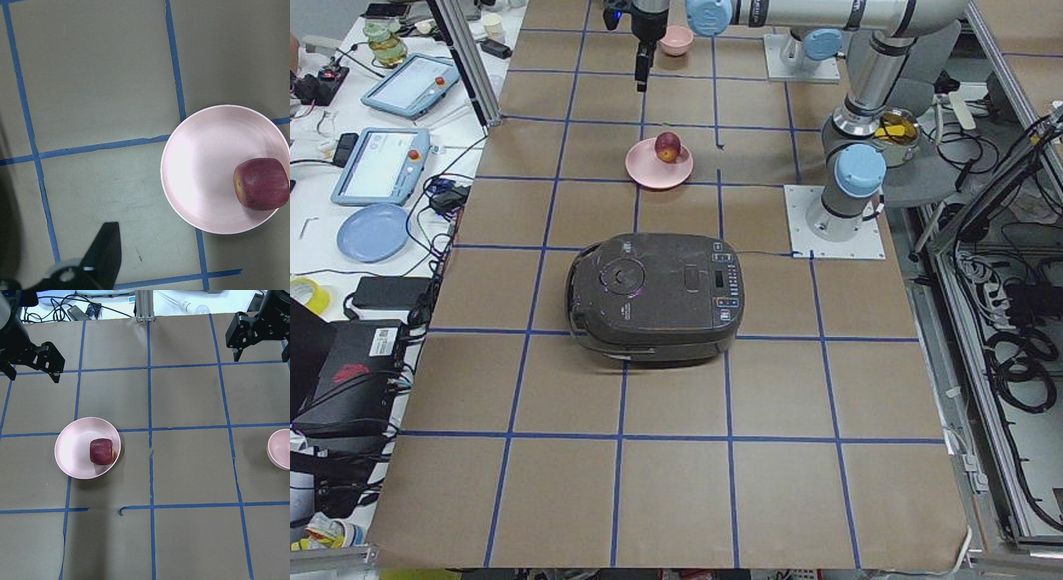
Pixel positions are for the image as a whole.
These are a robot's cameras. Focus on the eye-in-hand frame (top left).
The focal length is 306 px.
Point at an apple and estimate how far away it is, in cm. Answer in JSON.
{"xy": [261, 184], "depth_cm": 40.8}
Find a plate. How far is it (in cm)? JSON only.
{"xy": [197, 169], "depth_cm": 47.9}
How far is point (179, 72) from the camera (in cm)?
46.3
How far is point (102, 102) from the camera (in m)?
0.470
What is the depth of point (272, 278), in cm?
51.0
